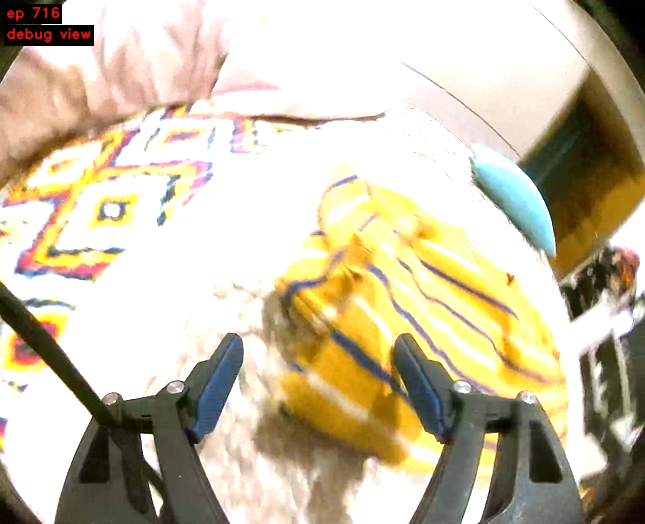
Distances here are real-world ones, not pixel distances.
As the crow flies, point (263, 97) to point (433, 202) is 301 millimeters.
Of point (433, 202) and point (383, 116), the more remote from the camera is point (383, 116).
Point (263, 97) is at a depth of 273 millimeters.
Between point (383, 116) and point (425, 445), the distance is 790 millimeters.
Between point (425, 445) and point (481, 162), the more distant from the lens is point (481, 162).
